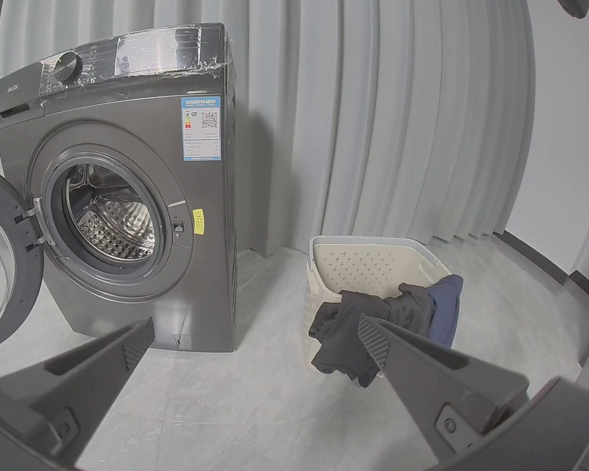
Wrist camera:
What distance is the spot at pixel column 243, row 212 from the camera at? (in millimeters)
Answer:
~1044 millimeters
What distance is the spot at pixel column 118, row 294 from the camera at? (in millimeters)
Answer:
~461 millimeters
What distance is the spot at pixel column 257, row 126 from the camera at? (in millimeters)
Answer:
~859 millimeters
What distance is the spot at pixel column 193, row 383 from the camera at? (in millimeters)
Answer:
~541 millimeters
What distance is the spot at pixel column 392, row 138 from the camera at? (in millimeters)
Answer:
~999 millimeters
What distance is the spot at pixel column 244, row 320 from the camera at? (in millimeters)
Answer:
~789 millimeters
